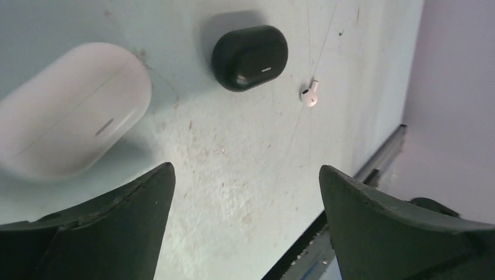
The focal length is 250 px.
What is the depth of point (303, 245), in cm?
37.5
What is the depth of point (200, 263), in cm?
21.1
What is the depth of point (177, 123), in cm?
16.1
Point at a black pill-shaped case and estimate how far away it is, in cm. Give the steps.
Location: (250, 57)
Opposite edges: (238, 30), (260, 84)
Span in pixels = sqrt((260 - 238)^2 + (84 - 30)^2) = 58 px
Actual span ≈ 3.9 cm
Distance = focal length * actual span / span in pixels = 250 * 3.9 / 58 = 16.8 cm
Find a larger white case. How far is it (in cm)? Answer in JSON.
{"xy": [70, 111], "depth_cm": 9.7}
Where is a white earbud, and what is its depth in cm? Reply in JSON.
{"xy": [309, 95], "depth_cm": 25.6}
